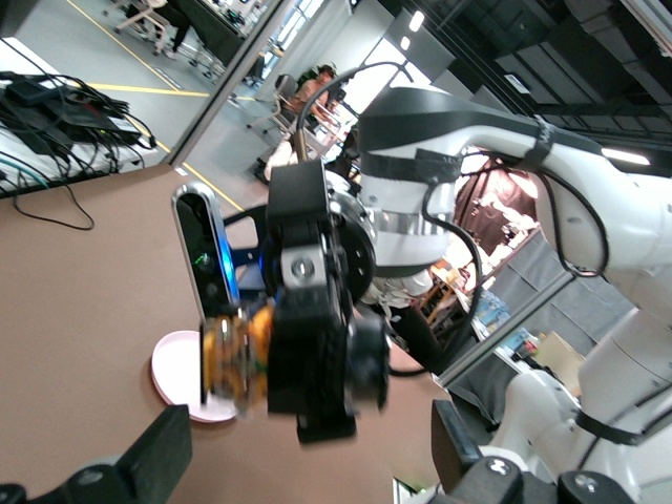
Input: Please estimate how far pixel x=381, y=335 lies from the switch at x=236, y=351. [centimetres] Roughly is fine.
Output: about 8 cm
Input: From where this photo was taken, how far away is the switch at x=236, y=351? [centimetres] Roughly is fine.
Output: about 22 cm
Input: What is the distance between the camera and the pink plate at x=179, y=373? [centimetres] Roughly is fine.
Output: about 68 cm
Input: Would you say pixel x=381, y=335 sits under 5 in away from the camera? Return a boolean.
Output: false
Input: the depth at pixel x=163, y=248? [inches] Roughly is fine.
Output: about 36 in
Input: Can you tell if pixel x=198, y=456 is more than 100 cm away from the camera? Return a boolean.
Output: false
